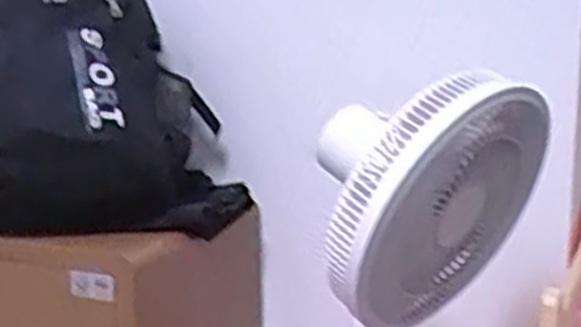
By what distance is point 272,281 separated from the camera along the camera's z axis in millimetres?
1391

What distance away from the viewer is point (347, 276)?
3.664ft

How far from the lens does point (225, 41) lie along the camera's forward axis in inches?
48.12

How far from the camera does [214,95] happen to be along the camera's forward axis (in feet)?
4.35

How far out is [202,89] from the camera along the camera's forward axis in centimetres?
134.7

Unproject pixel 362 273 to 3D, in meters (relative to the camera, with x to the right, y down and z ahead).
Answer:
(0.084, 0.129, 1.042)

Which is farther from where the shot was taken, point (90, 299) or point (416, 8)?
point (90, 299)

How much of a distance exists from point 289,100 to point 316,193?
124mm

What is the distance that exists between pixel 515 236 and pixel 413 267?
0.532 feet

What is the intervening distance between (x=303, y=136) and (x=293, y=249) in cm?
26.3

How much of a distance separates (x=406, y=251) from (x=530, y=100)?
0.21 metres

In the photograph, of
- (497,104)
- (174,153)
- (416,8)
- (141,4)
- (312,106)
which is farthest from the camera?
(141,4)

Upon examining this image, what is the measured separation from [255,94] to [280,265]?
1.001 ft

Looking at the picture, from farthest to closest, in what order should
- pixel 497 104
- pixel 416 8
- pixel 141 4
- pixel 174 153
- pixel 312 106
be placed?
pixel 141 4 → pixel 174 153 → pixel 312 106 → pixel 497 104 → pixel 416 8

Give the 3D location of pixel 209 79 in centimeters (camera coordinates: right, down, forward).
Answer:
(-12.0, -12.4, 131.8)

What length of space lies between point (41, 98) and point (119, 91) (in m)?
0.12

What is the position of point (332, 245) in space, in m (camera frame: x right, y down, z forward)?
(0.054, 0.106, 1.147)

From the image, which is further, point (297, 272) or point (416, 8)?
point (297, 272)

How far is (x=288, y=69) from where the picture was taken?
3.481 feet

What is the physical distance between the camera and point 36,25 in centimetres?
124.7

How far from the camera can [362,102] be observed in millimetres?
934

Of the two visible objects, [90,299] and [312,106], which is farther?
[90,299]

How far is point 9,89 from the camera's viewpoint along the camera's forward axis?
4.023 ft
